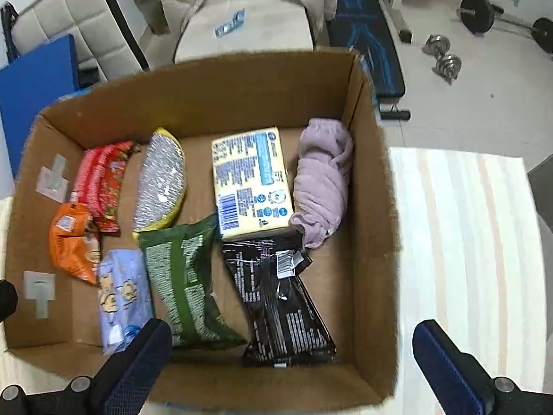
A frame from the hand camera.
Q: In normalised coordinates running from -1 at the right edge to +1 at the left edge, is the red packet at x=101, y=185's horizontal coordinate negative or positive?
A: positive
Q: If the black pouch at x=278, y=305 were knocked directly away from the red packet at x=101, y=185, would it slide toward the right or left edge of the picture?
A: right
